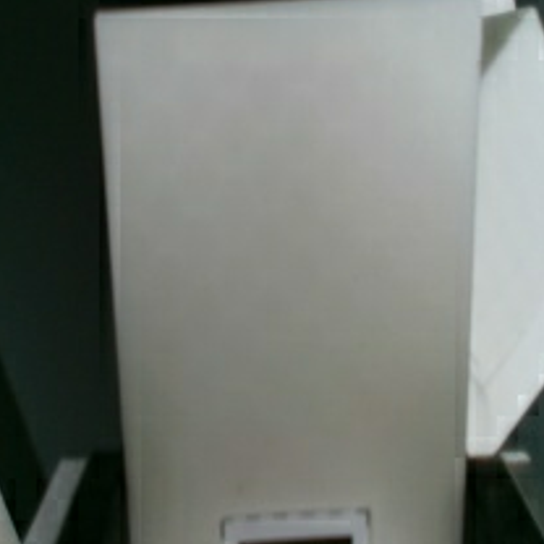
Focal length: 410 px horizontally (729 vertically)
Tell me the distance from the viewpoint to point (6, 252).
=> Approx. 27.4cm.
Based on this photo, what's the distance between point (95, 202) and point (275, 375)?
=> Approx. 23.0cm.
what depth is point (275, 375) at
=> Approx. 7.2cm.
Compute the norm of the vector from point (103, 388) to point (6, 252).
=> Approx. 8.0cm.
Say the depth of point (35, 11).
=> Approx. 25.2cm.
